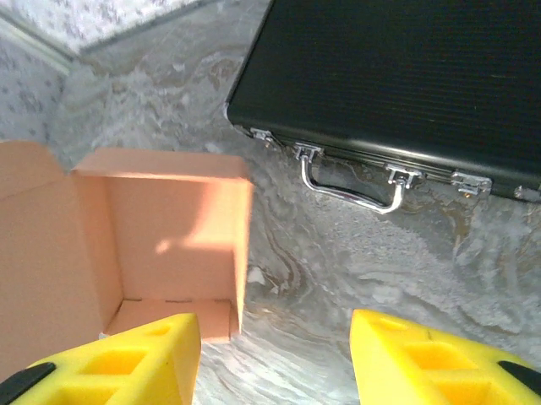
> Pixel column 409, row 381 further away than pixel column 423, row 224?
no
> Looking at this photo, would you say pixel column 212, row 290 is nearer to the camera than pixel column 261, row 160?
yes
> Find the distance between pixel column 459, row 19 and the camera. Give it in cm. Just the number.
25
